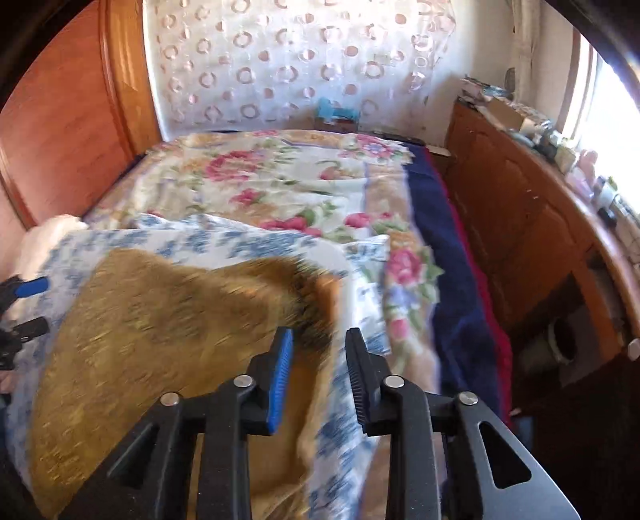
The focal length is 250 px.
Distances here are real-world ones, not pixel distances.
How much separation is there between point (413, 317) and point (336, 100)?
1.682 metres

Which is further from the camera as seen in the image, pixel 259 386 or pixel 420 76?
pixel 420 76

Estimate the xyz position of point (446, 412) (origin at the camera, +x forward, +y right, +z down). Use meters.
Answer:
(0.065, 0.041, 0.042)

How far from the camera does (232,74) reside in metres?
1.338

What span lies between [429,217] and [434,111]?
134.1 cm

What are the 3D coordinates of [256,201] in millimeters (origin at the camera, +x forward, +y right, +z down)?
(756, -186, -246)

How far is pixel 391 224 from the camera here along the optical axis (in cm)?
74.2

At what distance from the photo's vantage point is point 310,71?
1.342m

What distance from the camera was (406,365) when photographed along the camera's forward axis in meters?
0.472

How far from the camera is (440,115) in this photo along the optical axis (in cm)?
145.8

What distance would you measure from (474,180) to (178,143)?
1.731 metres

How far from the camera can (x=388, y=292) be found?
56.5cm

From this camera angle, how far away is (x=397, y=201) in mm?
821

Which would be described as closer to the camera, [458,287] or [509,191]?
[458,287]

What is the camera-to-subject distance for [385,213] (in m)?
0.776

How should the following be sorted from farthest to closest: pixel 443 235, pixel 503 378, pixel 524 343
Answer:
pixel 524 343
pixel 443 235
pixel 503 378

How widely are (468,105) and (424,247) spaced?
56.17 inches

